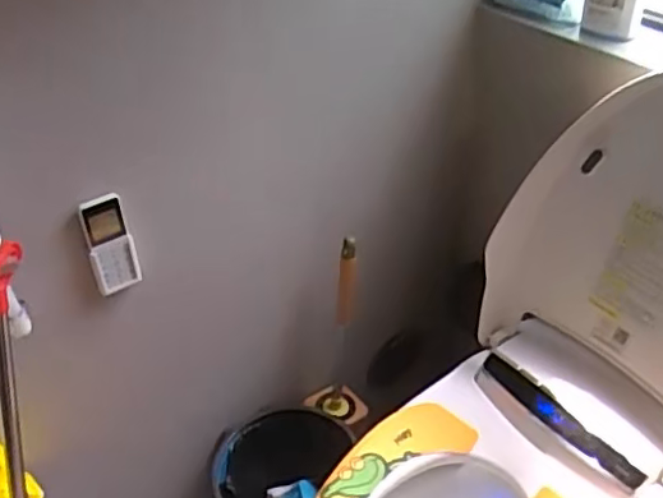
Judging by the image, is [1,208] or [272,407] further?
[272,407]

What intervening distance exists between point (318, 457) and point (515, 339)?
422 millimetres

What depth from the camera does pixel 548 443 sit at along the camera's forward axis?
1073mm

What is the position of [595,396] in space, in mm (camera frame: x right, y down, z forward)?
(383, 213, 1081)

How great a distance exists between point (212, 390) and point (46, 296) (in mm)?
371

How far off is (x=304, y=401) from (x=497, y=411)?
1.268 feet

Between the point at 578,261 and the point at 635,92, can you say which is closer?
the point at 635,92

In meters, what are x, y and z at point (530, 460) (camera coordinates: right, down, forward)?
(0.288, 0.304, 1.083)

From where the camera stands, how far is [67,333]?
1.066 metres

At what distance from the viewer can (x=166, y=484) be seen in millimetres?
1344

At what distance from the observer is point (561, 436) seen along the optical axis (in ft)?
3.487

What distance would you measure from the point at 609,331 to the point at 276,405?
23.00 inches

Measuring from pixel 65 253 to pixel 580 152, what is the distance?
2.375 feet

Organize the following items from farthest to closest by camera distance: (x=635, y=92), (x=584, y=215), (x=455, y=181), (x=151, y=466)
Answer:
(x=455, y=181)
(x=151, y=466)
(x=584, y=215)
(x=635, y=92)

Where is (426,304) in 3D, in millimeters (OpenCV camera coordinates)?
(202, 117, 1588)

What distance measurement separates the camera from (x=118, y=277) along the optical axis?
1029 mm

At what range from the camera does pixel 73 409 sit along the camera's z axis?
111.1 cm

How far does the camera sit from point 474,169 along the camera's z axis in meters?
1.505

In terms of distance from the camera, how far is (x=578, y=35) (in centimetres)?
107.4

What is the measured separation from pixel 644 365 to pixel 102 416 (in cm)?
78.5

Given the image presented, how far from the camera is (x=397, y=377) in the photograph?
158.5 cm

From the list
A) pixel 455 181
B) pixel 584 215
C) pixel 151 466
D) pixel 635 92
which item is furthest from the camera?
pixel 455 181

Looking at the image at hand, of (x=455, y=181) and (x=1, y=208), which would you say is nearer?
(x=1, y=208)
